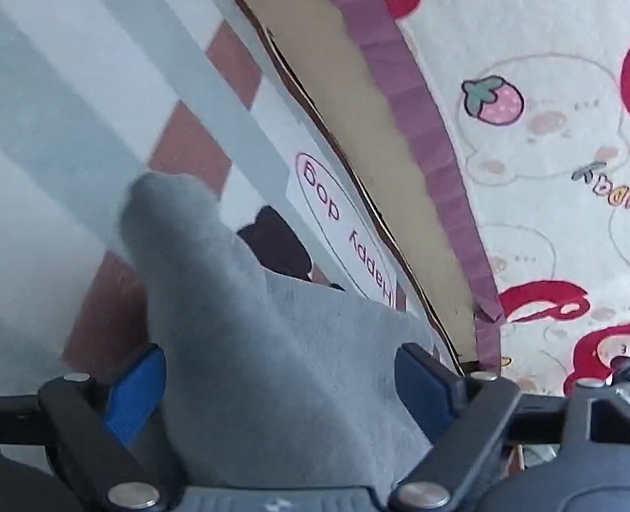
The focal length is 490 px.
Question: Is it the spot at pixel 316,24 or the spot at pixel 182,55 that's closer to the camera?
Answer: spot at pixel 182,55

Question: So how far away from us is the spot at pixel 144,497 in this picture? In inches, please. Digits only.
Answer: 2.4

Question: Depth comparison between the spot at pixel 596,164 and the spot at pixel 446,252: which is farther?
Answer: spot at pixel 446,252

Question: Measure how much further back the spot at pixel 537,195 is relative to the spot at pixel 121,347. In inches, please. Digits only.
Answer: 15.4

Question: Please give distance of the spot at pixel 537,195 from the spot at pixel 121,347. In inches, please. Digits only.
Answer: 22.6

